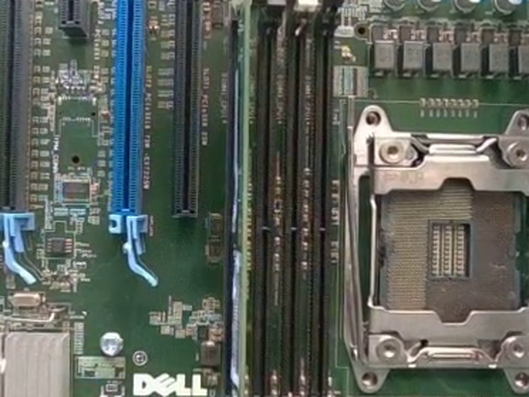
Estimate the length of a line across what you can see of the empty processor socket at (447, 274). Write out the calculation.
Physical span ~ 8.4 cm
Endpoints: (447, 367), (449, 133)
Span in pixels = sqrt((449 - 447)**2 + (367 - 133)**2) = 234 px
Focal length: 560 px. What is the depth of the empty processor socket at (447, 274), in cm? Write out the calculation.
Distance = focal length * physical span / span in pixels = 560 * 8.4 / 234 = 20.1 cm
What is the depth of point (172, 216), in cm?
20.3
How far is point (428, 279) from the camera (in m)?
0.202
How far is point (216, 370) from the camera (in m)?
0.203
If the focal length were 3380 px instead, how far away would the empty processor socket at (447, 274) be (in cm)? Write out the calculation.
Distance = focal length * physical span / span in pixels = 3380 * 8.4 / 234 = 121.3 cm
